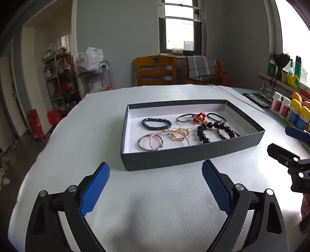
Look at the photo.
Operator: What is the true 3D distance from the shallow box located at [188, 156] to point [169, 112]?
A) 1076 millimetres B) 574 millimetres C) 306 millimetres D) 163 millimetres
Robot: D
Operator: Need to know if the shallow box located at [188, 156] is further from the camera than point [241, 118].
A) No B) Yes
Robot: A
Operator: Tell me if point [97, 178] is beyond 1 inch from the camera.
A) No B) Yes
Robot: B
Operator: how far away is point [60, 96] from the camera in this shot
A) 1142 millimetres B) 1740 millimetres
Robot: B
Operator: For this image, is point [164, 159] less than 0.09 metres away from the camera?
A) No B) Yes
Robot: A
